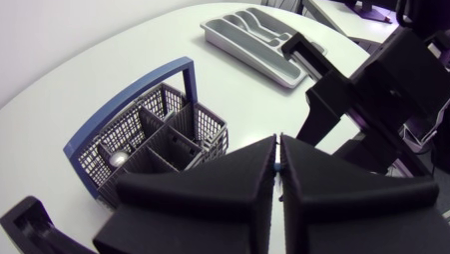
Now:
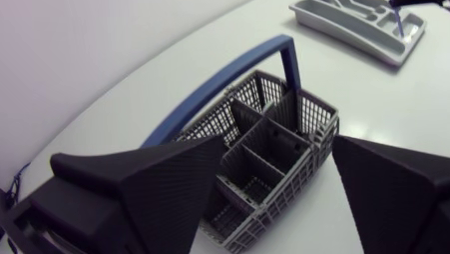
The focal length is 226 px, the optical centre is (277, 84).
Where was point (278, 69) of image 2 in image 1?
[180, 84]
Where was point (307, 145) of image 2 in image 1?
[199, 150]
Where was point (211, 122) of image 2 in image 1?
[121, 125]
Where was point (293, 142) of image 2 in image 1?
[189, 147]
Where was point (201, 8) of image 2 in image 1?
[121, 14]
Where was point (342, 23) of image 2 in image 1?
[246, 45]
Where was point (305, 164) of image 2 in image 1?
[197, 165]
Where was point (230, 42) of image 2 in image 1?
[143, 52]
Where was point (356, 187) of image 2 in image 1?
on the gripper
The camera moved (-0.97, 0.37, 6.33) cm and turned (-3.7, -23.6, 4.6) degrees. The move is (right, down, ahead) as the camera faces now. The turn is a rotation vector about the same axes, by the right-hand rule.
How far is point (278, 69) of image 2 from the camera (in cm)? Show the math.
Same point in image 1: (180, 84)
Lens distortion: too large to triangulate
Depth ≈ 53.1 cm
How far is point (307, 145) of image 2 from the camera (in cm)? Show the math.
Same point in image 1: (199, 150)
Lens distortion: too large to triangulate
Depth ≈ 26.4 cm
